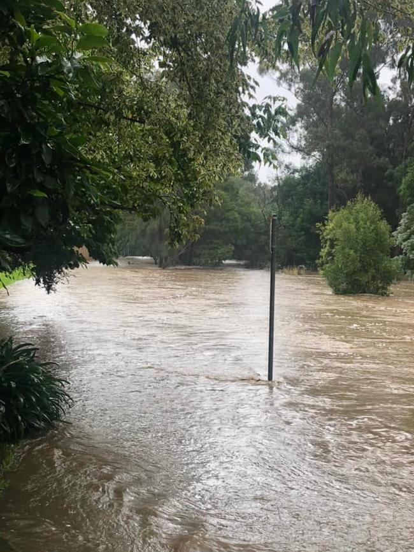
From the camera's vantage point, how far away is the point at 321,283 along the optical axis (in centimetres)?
3869

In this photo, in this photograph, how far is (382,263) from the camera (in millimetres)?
29266

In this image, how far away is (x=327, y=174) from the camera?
172 ft

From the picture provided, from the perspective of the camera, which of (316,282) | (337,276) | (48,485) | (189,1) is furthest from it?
(316,282)

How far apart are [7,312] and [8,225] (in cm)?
1690

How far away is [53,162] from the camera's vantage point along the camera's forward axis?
298 centimetres

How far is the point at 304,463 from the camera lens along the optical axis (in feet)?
20.0

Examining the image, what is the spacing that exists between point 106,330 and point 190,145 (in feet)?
32.2

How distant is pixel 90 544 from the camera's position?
169 inches

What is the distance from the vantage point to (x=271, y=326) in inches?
376

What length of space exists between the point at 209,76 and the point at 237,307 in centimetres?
1637

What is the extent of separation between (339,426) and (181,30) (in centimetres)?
487

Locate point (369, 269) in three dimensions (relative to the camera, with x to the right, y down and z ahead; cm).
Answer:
(779, -32, 2919)

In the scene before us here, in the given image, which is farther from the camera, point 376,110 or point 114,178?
point 376,110

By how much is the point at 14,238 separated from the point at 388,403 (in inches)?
278

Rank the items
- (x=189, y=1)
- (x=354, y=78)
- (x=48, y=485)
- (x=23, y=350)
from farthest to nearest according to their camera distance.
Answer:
(x=23, y=350)
(x=189, y=1)
(x=48, y=485)
(x=354, y=78)

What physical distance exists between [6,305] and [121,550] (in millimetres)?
17837

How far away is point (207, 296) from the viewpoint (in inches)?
1082

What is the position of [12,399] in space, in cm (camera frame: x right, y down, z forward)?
(-207, 132, 648)

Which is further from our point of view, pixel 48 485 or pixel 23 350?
pixel 23 350

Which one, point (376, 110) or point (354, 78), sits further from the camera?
point (376, 110)

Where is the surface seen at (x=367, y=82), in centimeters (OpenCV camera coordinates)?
(83, -100, 315)

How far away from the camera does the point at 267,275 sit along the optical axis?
4916 cm
